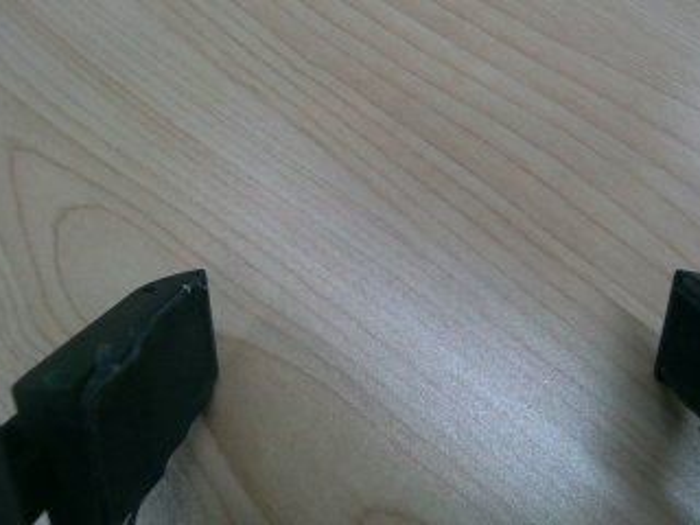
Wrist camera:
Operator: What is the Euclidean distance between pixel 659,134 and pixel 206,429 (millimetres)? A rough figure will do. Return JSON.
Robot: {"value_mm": 132}
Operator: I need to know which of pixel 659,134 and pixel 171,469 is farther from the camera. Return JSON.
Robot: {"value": "pixel 659,134"}
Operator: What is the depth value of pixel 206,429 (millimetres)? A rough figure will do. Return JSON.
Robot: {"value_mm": 97}
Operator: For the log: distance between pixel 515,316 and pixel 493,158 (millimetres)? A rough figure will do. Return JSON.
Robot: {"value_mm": 43}
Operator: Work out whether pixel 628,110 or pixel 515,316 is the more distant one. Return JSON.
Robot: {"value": "pixel 628,110"}
